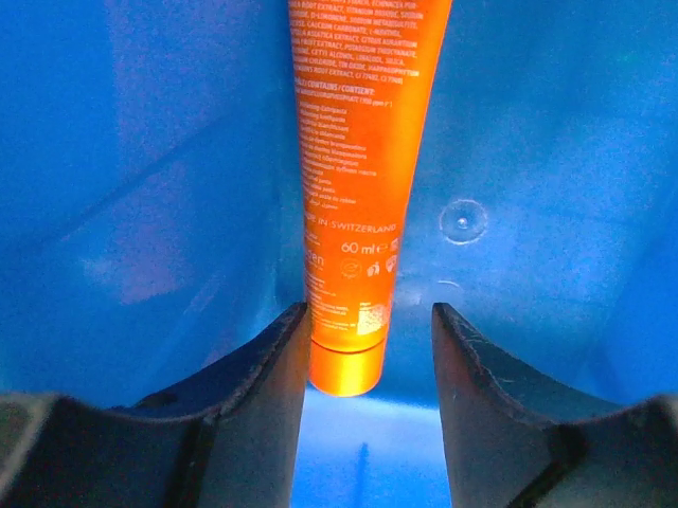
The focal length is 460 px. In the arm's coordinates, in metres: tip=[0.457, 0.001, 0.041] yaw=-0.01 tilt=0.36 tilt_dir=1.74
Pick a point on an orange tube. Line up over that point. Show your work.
Orange tube: pixel (363, 41)
Going straight down, the gripper lands at: (373, 312)
Offset right in the image ≈ -0.001 m
Offset up in the image ≈ 0.081 m
Image right, in the arm's axes = (cos(yaw), sin(yaw)) = (cos(-0.01), sin(-0.01)) = (1.000, -0.010)
Image up, in the arm's axes = (-sin(yaw), cos(yaw)) = (0.010, 1.000)
Move = offset right × image right + offset up × image up = -0.001 × (1.000, -0.010) + 0.081 × (0.010, 1.000) = (0.000, 0.081) m
Target = tip + move = (0.457, 0.001) + (0.000, 0.081) = (0.457, 0.082) m
Length of the move = √(0.000² + 0.081²) = 0.081 m
Lined up before the move (within 0.02 m)? 0.081 ≥ 0.02, so no
